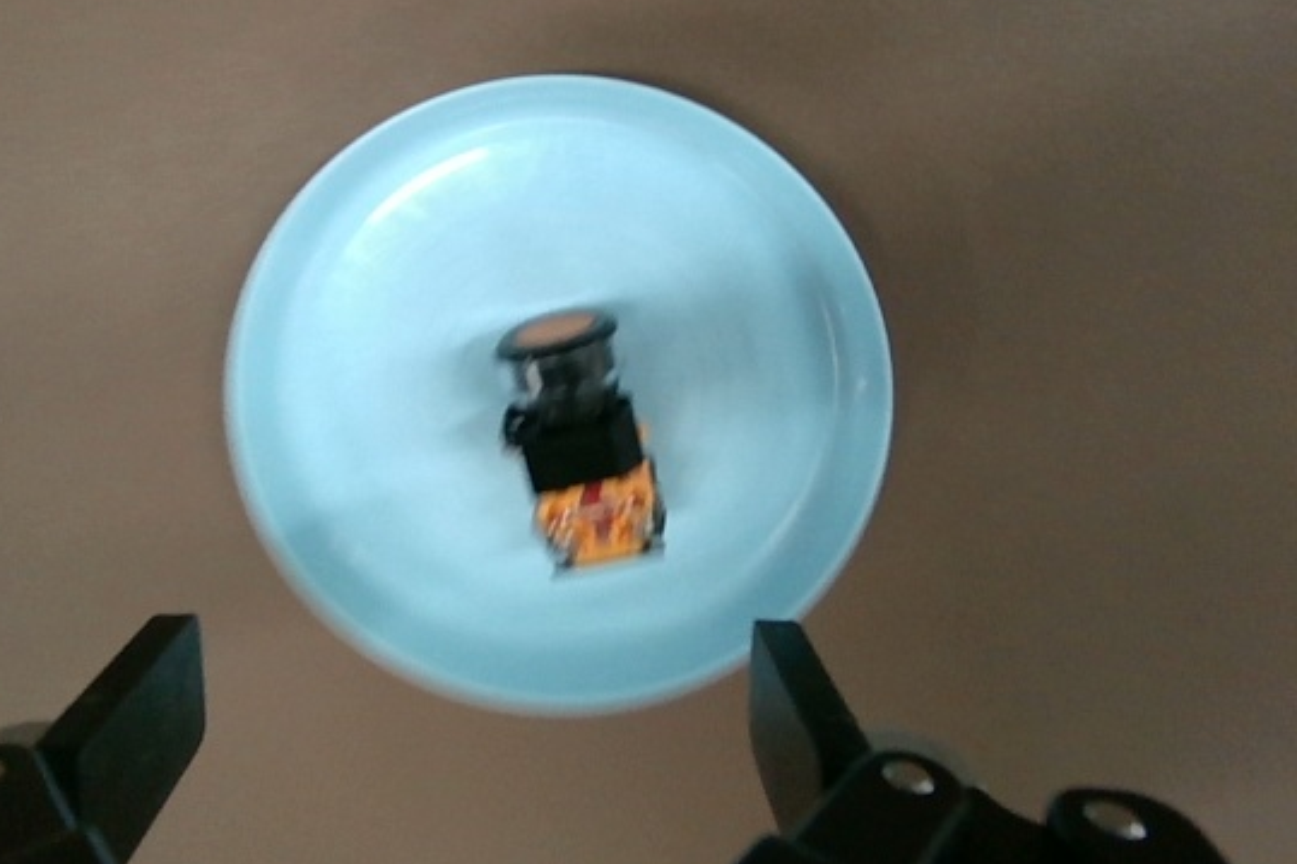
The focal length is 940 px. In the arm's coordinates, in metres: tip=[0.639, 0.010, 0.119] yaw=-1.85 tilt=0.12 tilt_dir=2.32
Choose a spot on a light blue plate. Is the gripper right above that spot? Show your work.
Light blue plate: pixel (388, 275)
Where the gripper would land: (516, 487)
Offset right in the picture ≈ -0.037 m
Offset up in the picture ≈ 0.055 m
Picture right, in the arm's axes = (cos(yaw), sin(yaw)) = (cos(-1.85), sin(-1.85)) = (-0.276, -0.961)
Picture up, in the arm's axes = (-sin(yaw), cos(yaw)) = (0.961, -0.276)
Move = offset right × picture right + offset up × picture up = -0.037 × (-0.276, -0.961) + 0.055 × (0.961, -0.276) = (0.063, 0.020) m
Goal = tip + move = (0.639, 0.010) + (0.063, 0.020) = (0.702, 0.030) m
Distance to move = √(0.063² + 0.020²) = 0.066 m
Lined up (within 0.02 m)? 0.066 ≥ 0.02, so no
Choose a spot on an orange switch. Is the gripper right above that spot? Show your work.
Orange switch: pixel (583, 439)
Where the gripper would land: (516, 487)
Offset right in the picture ≈ 0.018 m
Offset up in the picture ≈ 0.013 m
Picture right, in the arm's axes = (cos(yaw), sin(yaw)) = (cos(-1.85), sin(-1.85)) = (-0.276, -0.961)
Picture up, in the arm's axes = (-sin(yaw), cos(yaw)) = (0.961, -0.276)
Move = offset right × picture right + offset up × picture up = 0.018 × (-0.276, -0.961) + 0.013 × (0.961, -0.276) = (0.008, -0.021) m
Goal = tip + move = (0.639, 0.010) + (0.008, -0.021) = (0.647, -0.011) m
Distance to move = √(0.008² + (-0.021)²) = 0.022 m
Lined up (within 0.02 m)? 0.022 ≥ 0.02, so no
